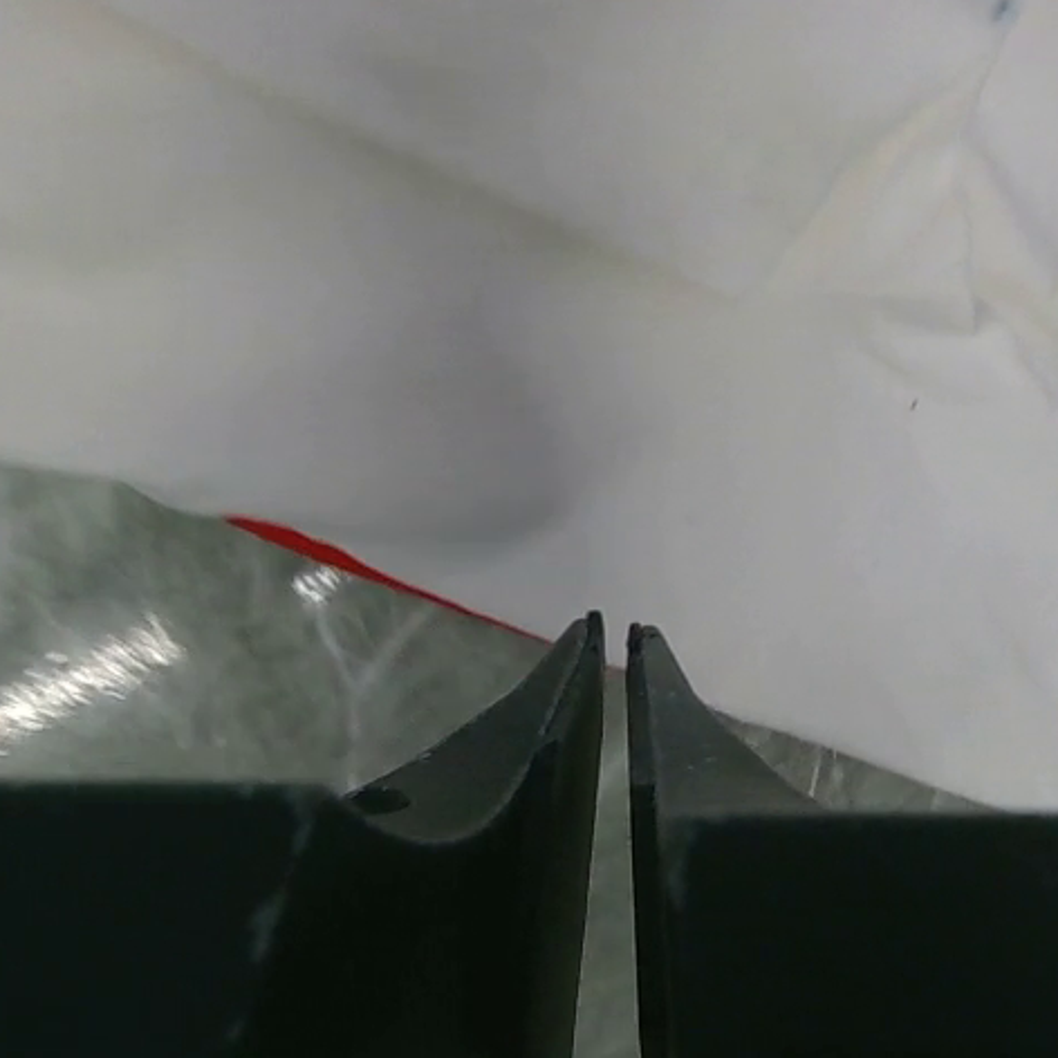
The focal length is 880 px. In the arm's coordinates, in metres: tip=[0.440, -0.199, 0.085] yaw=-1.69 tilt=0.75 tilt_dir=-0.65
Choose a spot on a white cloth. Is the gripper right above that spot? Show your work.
White cloth: at (899, 346)
Where the gripper would land: (515, 553)
Offset right in the picture ≈ 0.104 m
Offset up in the picture ≈ 0.046 m
Picture right, in the arm's axes = (cos(yaw), sin(yaw)) = (cos(-1.69), sin(-1.69)) = (-0.119, -0.993)
Picture up, in the arm's axes = (-sin(yaw), cos(yaw)) = (0.993, -0.119)
Move = offset right · picture right + offset up · picture up = 0.104 · (-0.119, -0.993) + 0.046 · (0.993, -0.119) = (0.033, -0.109) m
Goal = tip + move = (0.440, -0.199) + (0.033, -0.109) = (0.473, -0.308) m
Length of the move = √(0.033² + (-0.109)²) = 0.114 m
Lined up (within 0.02 m)? 0.114 ≥ 0.02, so no
